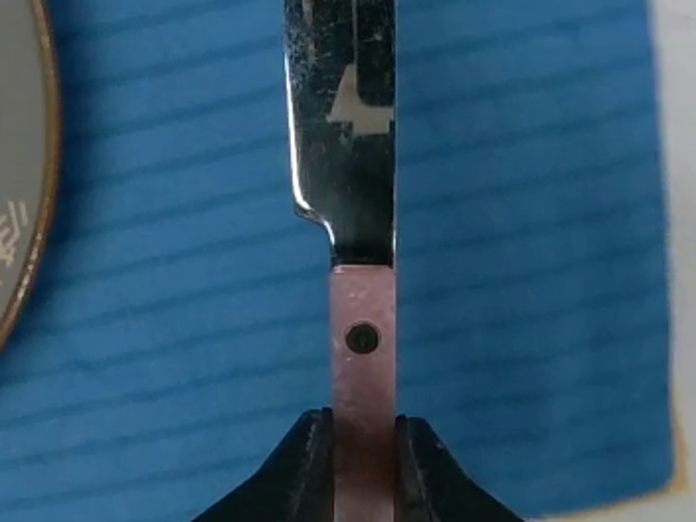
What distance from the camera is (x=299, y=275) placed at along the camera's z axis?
20.5 cm

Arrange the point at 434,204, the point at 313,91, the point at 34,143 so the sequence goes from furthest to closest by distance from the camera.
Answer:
the point at 434,204
the point at 34,143
the point at 313,91

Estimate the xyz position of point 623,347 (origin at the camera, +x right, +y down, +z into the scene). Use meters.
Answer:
(0.075, 0.024, 0.210)

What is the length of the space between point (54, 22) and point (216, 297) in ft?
0.252

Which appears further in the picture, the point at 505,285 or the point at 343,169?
the point at 505,285

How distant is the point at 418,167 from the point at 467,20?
0.037 metres

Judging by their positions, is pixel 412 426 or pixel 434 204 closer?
pixel 412 426

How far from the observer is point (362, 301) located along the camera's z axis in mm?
131

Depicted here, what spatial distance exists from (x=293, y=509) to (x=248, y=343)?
11.9 cm

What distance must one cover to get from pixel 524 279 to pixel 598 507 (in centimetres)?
7.4

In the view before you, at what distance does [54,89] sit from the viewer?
0.177 meters

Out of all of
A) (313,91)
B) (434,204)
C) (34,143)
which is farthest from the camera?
(434,204)

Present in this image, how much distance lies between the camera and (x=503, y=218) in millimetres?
202

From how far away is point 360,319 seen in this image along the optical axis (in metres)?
0.132

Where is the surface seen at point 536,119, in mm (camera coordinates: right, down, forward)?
(47, -35, 197)

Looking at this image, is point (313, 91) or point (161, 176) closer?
point (313, 91)

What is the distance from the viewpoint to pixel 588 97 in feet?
0.641

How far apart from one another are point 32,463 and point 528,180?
6.06 inches

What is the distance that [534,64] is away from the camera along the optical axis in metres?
0.194

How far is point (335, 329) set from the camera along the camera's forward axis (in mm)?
132

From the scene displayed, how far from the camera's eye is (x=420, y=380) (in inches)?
8.30

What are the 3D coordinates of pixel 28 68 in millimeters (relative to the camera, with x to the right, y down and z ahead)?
(-71, -43, 178)

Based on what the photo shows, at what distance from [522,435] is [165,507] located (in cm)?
10.3
